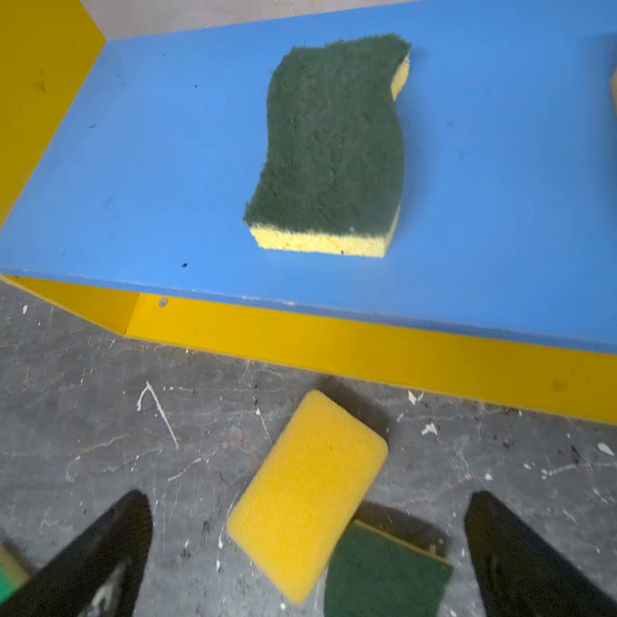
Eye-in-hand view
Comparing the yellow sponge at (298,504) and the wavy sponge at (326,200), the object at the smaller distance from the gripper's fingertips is the wavy sponge.
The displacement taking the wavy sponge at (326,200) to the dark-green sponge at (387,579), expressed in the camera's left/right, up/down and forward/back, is 42 millimetres right, 202 millimetres down and 61 millimetres forward.
